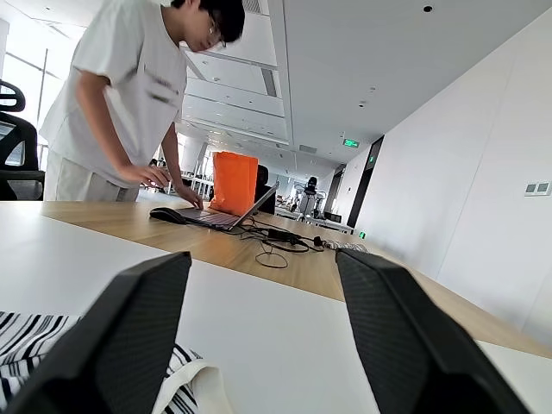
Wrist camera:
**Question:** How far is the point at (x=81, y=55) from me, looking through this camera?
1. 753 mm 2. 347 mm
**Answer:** 1

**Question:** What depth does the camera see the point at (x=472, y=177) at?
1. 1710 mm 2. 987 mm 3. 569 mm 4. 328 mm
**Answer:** 1

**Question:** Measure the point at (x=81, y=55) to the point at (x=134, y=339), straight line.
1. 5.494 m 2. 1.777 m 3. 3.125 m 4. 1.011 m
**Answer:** 4

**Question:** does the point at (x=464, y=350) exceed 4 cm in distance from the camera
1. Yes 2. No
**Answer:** 1

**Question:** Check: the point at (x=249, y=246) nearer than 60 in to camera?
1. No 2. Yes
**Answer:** 2

